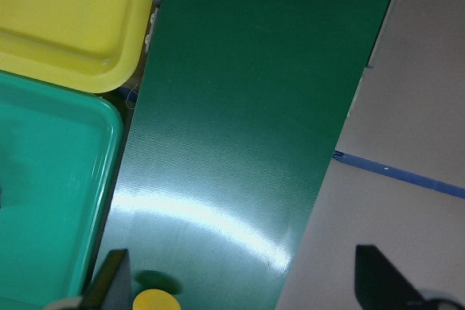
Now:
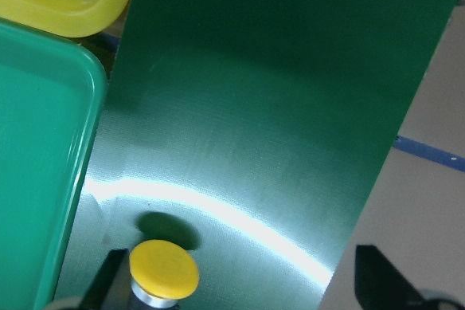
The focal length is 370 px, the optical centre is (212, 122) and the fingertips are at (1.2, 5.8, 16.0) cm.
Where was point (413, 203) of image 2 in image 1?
[358, 204]
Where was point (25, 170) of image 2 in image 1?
[57, 191]
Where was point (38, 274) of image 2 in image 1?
[67, 276]
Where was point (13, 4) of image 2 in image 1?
[44, 68]
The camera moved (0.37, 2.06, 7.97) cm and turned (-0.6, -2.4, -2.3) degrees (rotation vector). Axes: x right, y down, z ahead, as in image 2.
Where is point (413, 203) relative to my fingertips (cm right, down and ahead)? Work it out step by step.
Match in image 1: (358, 204)
Lens distortion: small
Without the rotation = (358, 204) rotated by (0.6, 2.4, 2.3) degrees = (372, 208)
Disparity in x = 372 - 413 = -41 px
Pixels from centre = 372 - 212 = 160 px
Depth = (focal length * move right - pixels from centre * move ahead) / disparity = (370 * 0.37 - 160 * 7.97) / (-41) = (136.9 - 1275.2) / (-41) = -1138.3 / (-41) = 27.8 cm
Right of the camera = (x - centre x) * depth / focal length = (413 - 212) * 27.8 / 370 = 15.1 cm
Down from the camera = (y - centre y) * depth / focal length = (203 - 122) * 27.8 / 370 = 6.1 cm
Offset = (right, down, depth) - fingertips = (15.1, 6.1, 27.8) - (1.2, 5.8, 16.0) = (13.9, 0.3, 11.8) cm
Would the fingertips close on that exact spot? no
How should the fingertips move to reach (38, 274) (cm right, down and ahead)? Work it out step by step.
Match in image 1: (67, 276)
Lens distortion: small
Without the rotation = (67, 276) rotated by (0.6, 2.4, 2.3) degrees = (79, 264)
Disparity in x = 79 - 38 = 41 px
Pixels from centre = 79 - 212 = -133 px
Depth = (focal length * move right - pixels from centre * move ahead) / disparity = (370 * 0.37 - (-133) * 7.97) / 41 = (136.9 - (-1060.01)) / 41 = 1196.91 / 41 = 29.2 cm
Right of the camera = (x - centre x) * depth / focal length = (38 - 212) * 29.2 / 370 = -13.7 cm
Down from the camera = (y - centre y) * depth / focal length = (274 - 122) * 29.2 / 370 = 12.0 cm
Offset = (right, down, depth) - fingertips = (-13.7, 12.0, 29.2) - (1.2, 5.8, 16.0) = (-14.9, 6.2, 13.2) cm
Would the fingertips close on that exact spot? no
